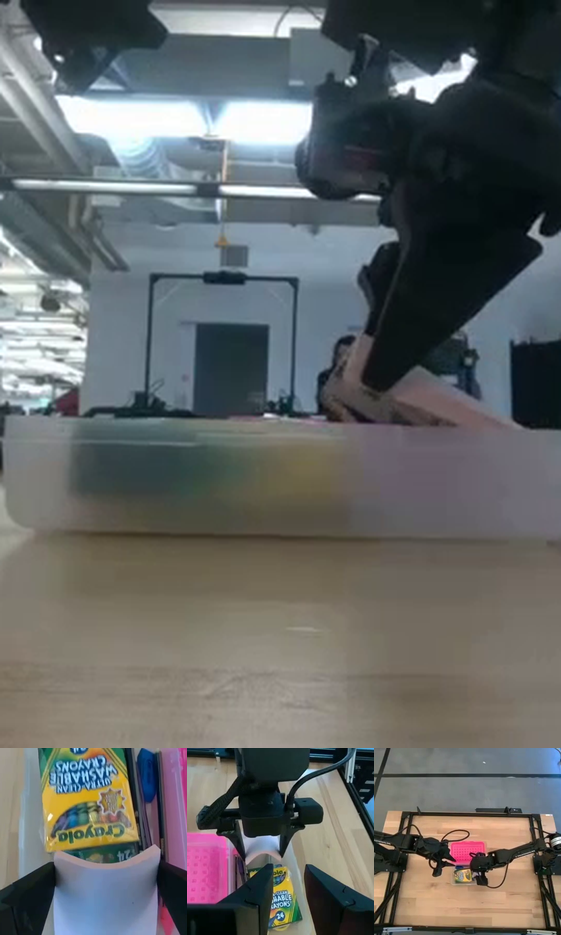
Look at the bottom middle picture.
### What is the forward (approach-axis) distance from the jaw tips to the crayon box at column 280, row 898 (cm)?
14.2 centimetres.

